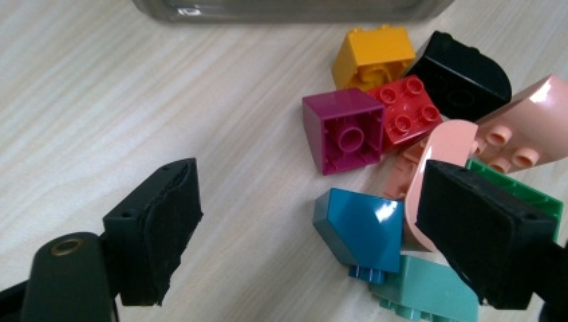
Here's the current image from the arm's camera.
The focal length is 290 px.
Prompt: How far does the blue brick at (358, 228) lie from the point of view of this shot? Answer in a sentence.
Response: The blue brick at (358, 228) appears at a camera distance of 117 millimeters.

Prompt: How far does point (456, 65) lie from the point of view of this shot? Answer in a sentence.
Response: Point (456, 65) appears at a camera distance of 145 millimeters.

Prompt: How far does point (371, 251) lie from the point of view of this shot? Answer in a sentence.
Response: Point (371, 251) appears at a camera distance of 115 millimeters.

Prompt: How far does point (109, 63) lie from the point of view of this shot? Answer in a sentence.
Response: Point (109, 63) appears at a camera distance of 162 millimeters.

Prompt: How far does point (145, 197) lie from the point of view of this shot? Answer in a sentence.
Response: Point (145, 197) appears at a camera distance of 71 millimeters.

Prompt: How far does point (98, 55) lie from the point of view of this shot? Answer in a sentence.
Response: Point (98, 55) appears at a camera distance of 163 millimeters.

